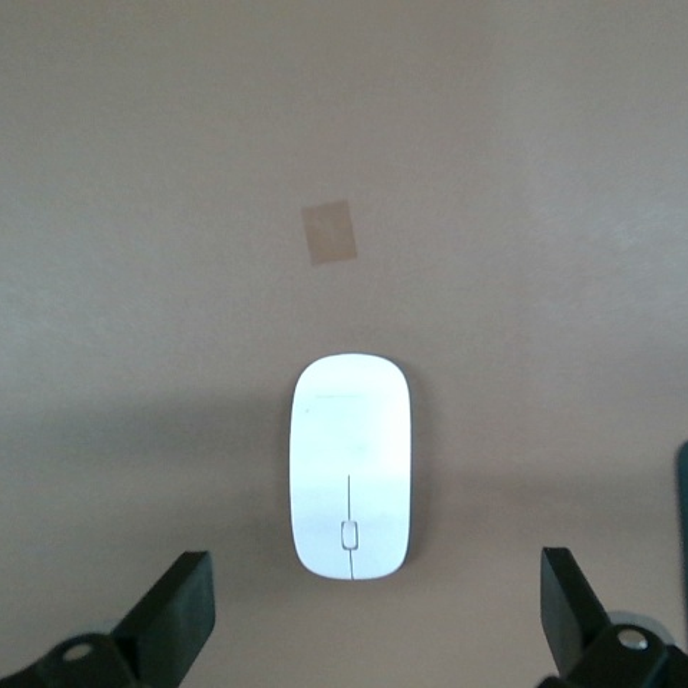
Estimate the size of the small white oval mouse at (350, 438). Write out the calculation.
Real size ≈ 11.1 cm
Edges: (350, 353), (350, 578)
Size in the image = 578 - 353 = 225 px
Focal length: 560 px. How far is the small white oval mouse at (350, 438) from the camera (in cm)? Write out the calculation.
Depth = focal length × real size / size in the image = 560 × 11.1 / 225 = 27.6 cm
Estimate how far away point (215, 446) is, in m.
0.283
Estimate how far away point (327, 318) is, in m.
0.282
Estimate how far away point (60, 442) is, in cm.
28.1
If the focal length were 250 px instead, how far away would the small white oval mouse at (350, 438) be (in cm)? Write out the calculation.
Depth = focal length × real size / size in the image = 250 × 11.1 / 225 = 12.3 cm
